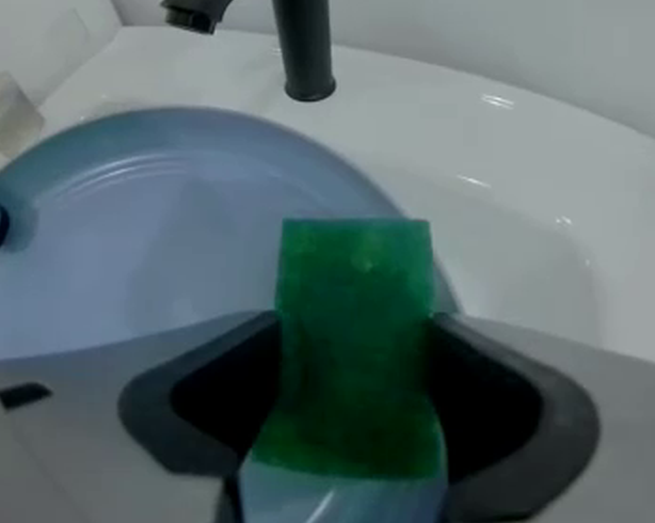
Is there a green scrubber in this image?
yes
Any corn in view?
no
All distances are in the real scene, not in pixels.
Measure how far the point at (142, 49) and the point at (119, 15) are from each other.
12.8 cm
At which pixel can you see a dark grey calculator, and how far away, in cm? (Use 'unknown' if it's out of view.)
unknown
